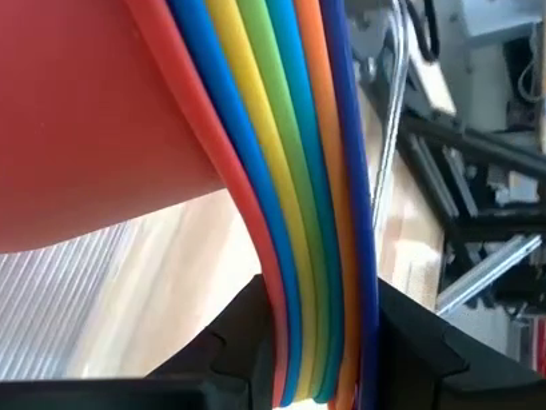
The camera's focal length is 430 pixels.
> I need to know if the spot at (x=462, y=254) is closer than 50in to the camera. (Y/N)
Y
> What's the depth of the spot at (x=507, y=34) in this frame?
About 130.4in
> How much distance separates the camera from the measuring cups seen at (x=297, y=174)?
About 2.7in
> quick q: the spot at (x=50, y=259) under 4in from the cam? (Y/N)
N
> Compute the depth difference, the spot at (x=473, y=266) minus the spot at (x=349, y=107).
About 18.8in
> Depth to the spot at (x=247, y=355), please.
About 2.5in
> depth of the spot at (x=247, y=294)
About 3.6in
